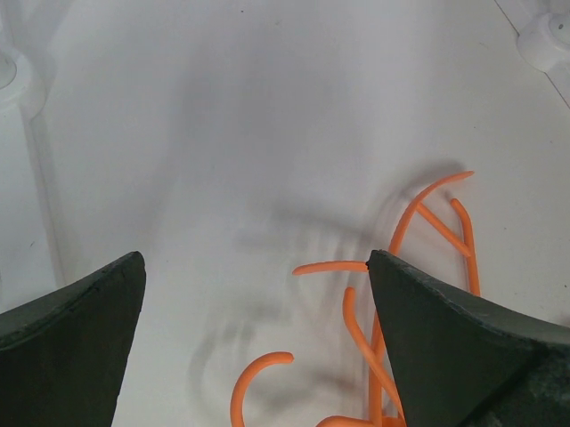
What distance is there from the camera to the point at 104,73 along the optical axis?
301 millimetres

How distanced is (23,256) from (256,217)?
0.152 meters

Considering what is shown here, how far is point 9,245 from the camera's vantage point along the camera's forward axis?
22.0cm

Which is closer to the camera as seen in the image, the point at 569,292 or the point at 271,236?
the point at 271,236

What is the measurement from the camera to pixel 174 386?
0.751ft

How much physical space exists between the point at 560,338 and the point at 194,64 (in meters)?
0.321

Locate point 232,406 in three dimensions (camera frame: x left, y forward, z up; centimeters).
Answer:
(3.0, 21.4, -10.9)

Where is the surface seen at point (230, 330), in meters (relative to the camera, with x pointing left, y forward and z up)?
(0.036, 0.249, -0.077)

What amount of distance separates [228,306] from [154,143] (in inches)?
5.33

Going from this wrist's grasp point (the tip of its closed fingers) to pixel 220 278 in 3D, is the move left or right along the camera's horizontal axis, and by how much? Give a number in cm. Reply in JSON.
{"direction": "left", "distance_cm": 3.4}

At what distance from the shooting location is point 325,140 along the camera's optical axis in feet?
1.064

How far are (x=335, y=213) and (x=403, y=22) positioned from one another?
23.8 centimetres

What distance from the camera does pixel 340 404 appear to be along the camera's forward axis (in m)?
0.248

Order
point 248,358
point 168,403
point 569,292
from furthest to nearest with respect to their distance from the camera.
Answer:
1. point 569,292
2. point 248,358
3. point 168,403

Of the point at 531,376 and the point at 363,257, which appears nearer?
the point at 531,376

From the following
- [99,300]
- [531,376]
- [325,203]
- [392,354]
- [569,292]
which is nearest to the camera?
[531,376]

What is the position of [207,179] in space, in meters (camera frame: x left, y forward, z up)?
(0.059, 0.286, 0.026)

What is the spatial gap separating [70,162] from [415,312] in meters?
0.256

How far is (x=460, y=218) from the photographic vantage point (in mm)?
318

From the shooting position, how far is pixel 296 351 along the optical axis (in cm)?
25.4

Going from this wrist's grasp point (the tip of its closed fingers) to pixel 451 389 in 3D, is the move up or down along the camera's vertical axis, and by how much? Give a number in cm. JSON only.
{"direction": "down", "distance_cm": 2.2}

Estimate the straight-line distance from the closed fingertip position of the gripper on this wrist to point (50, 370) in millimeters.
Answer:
82

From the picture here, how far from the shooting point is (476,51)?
0.411 m

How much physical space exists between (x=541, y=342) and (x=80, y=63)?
0.345 m

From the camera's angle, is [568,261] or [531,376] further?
[568,261]

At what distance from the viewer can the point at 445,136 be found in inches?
14.00

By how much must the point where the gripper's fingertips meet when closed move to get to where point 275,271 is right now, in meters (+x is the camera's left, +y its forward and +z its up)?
(-0.004, 0.122, -0.023)
